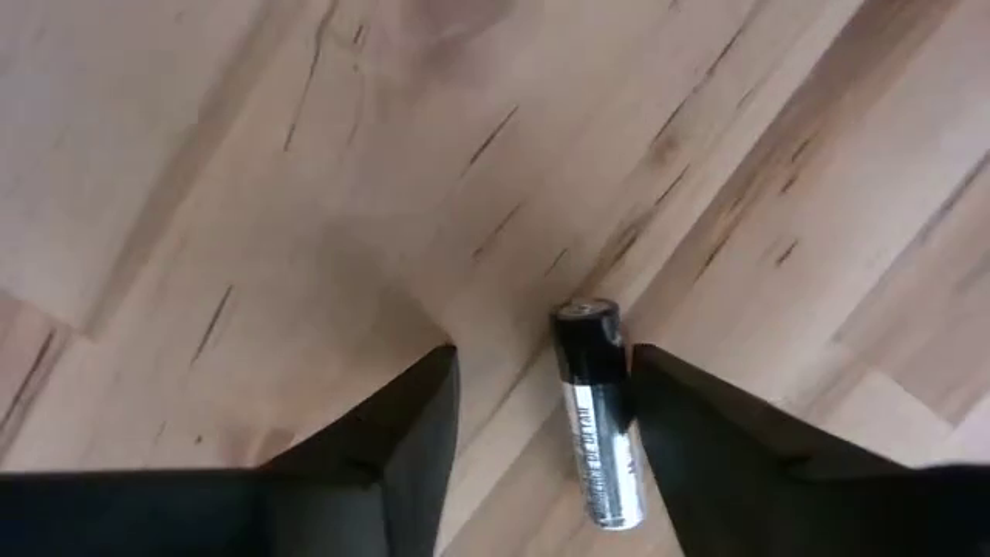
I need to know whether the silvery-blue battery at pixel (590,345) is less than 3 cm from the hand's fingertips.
yep
